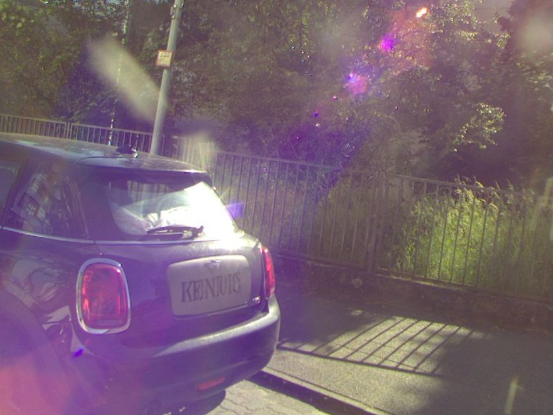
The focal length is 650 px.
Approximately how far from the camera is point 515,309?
662cm

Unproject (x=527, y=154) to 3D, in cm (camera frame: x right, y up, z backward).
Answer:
(573, 118, -1490)

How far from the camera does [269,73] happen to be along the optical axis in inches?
403

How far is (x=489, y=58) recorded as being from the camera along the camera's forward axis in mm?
10278

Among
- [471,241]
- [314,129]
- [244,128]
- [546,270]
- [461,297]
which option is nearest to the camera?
[461,297]

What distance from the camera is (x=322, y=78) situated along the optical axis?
1032 cm

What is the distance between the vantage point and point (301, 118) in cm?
1089

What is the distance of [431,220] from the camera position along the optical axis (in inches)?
331

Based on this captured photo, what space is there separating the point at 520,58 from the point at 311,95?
902 centimetres

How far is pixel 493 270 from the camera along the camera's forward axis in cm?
717

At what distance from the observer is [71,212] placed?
3.14 metres

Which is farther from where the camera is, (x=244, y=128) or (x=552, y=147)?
(x=552, y=147)

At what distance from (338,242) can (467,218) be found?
2.30 m

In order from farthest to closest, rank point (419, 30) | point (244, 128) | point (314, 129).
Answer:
point (244, 128)
point (419, 30)
point (314, 129)

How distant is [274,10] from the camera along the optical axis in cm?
1103

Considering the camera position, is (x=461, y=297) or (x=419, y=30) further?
(x=419, y=30)

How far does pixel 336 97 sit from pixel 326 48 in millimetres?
850

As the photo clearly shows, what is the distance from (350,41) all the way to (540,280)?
4.38 m

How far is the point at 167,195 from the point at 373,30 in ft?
24.8

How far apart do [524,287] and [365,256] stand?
171cm

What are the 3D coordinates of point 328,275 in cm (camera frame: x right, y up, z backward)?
(57, -70, -720)

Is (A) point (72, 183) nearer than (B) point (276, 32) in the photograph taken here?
Yes

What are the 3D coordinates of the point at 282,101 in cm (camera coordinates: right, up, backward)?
(10, 162, -1018)
